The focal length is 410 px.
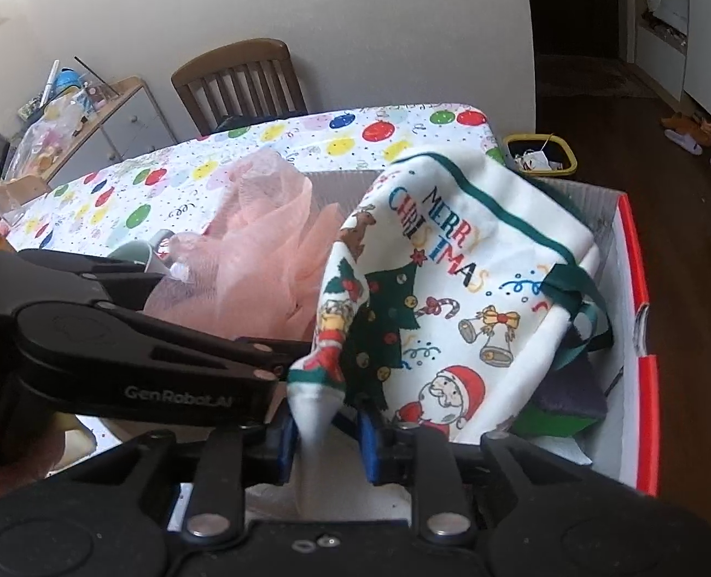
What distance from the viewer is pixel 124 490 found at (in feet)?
0.202

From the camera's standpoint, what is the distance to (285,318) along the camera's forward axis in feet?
0.585

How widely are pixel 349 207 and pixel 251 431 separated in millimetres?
209

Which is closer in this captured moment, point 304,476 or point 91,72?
point 304,476

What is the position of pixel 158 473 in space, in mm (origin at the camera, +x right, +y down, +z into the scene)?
(-43, 40, 75)

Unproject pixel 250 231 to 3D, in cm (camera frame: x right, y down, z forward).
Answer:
(-4.8, -2.6, 18.1)

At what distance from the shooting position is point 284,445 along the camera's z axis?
0.102m

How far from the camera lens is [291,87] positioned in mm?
1060

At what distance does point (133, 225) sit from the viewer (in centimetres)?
50.3

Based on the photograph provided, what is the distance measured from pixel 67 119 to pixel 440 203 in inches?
44.93

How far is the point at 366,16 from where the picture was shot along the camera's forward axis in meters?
0.967

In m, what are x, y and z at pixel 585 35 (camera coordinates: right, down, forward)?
(1.540, -1.692, 1.986)

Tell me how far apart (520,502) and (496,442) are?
1.19 inches

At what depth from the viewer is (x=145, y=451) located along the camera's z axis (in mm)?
82

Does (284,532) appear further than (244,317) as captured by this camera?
No

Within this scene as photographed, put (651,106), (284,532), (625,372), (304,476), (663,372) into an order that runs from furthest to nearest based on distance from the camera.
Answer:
(651,106) > (663,372) > (625,372) > (304,476) > (284,532)

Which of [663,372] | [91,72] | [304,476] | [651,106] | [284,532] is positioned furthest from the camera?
[651,106]

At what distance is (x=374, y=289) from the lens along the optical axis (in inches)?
6.78

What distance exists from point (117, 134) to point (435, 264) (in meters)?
1.214

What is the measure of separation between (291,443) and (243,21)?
1.255 metres

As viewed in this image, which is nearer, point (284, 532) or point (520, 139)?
point (284, 532)

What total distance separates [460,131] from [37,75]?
1436 millimetres

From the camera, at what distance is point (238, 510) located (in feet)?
0.204
